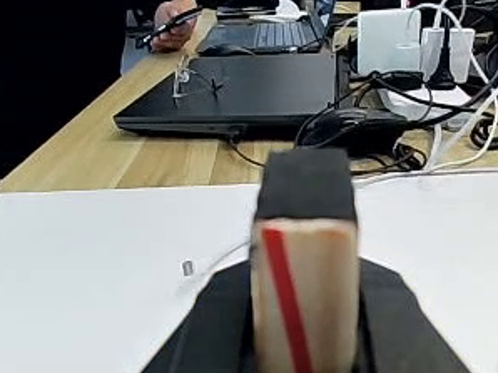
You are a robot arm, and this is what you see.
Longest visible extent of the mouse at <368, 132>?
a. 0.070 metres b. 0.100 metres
b
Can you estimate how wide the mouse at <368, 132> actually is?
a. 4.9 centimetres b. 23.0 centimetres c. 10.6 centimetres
a
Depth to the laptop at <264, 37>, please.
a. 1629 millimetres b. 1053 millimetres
b
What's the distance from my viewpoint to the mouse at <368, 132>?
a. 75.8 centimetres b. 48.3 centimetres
b
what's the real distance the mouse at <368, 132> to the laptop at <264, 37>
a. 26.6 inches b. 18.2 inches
a
